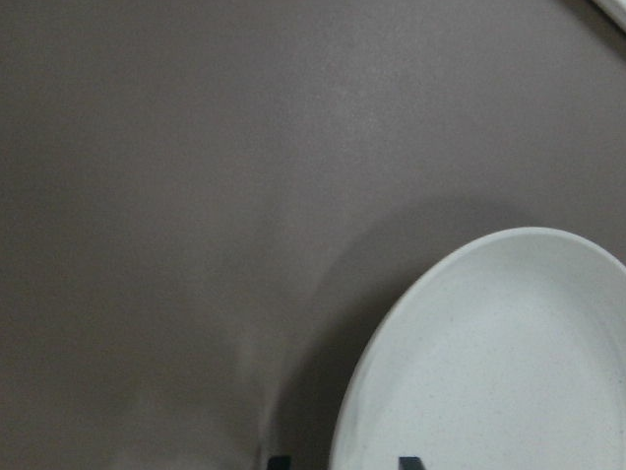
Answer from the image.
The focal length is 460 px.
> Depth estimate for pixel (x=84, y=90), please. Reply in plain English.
Estimated at 5.9 inches.
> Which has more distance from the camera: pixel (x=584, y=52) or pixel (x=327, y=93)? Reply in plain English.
Pixel (x=584, y=52), by depth.
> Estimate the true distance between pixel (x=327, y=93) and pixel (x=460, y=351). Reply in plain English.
My estimate is 4.7 inches.
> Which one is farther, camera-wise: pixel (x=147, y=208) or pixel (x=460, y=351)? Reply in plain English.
Pixel (x=460, y=351), I'd say.
